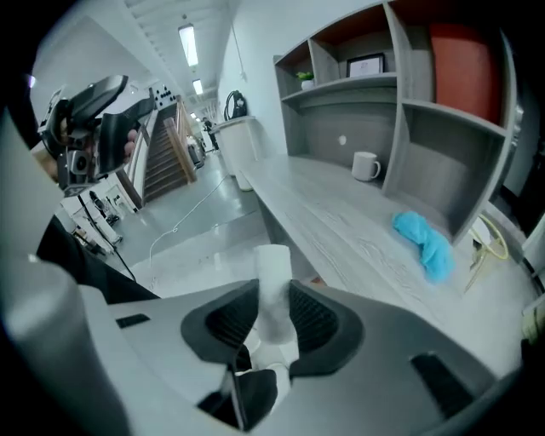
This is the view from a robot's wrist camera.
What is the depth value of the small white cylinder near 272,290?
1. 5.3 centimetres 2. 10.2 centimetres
2
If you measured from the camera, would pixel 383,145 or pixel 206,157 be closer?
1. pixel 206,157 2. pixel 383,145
2
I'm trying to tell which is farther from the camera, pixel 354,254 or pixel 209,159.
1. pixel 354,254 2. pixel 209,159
2
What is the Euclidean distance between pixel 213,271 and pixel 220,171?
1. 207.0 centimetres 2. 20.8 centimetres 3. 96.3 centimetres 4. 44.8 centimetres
1
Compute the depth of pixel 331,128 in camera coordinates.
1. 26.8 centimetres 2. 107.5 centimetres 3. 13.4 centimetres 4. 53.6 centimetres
4
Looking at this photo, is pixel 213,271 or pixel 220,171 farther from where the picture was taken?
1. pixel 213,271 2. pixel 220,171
2
